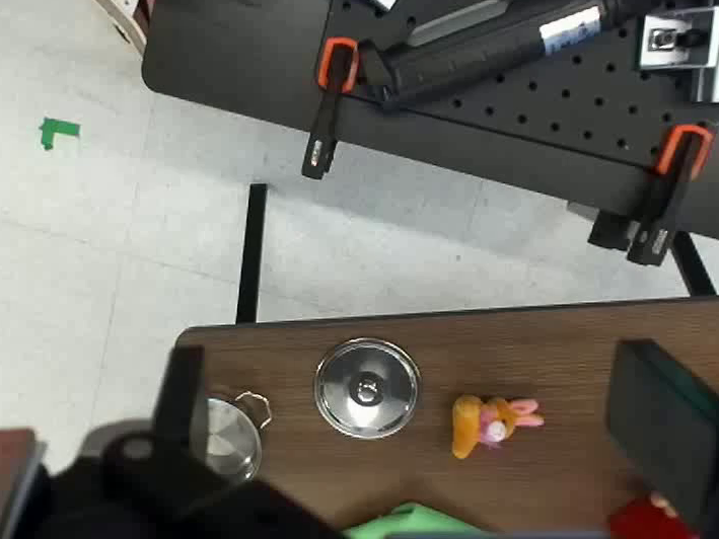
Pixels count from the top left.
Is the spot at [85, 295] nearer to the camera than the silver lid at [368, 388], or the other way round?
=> It's the silver lid at [368, 388].
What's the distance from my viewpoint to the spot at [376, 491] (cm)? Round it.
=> That's 71 centimetres.
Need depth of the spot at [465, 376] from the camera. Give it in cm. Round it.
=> That's 69 centimetres.
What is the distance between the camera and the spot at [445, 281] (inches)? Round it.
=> About 55 inches.
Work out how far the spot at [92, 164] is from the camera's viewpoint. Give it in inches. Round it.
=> Estimated at 54 inches.
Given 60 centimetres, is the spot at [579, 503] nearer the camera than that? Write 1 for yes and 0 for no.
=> 0
